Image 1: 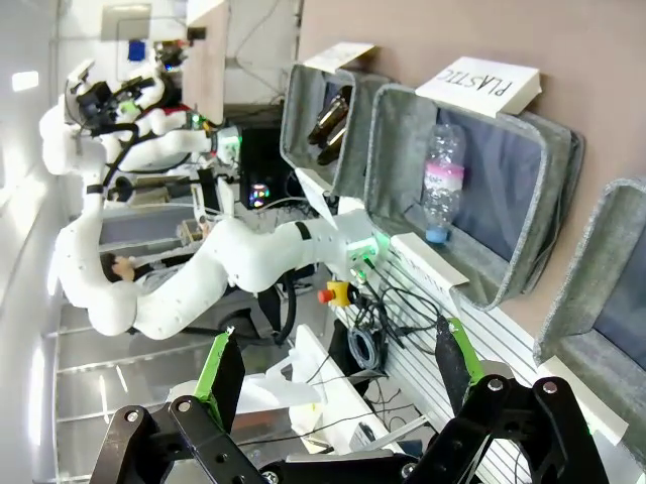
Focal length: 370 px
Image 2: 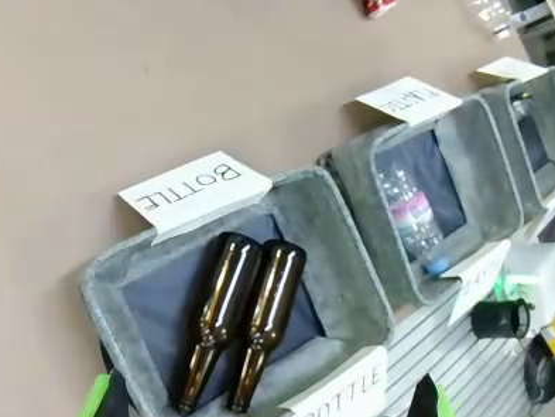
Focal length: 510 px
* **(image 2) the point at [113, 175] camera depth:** 514mm
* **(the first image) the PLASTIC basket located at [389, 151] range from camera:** 500mm
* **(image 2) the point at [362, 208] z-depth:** 617mm
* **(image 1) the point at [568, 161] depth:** 314mm
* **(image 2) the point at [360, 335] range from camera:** 577mm
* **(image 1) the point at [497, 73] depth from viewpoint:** 324mm
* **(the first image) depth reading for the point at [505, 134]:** 390mm
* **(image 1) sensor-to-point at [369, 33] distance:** 580mm
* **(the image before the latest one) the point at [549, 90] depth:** 326mm
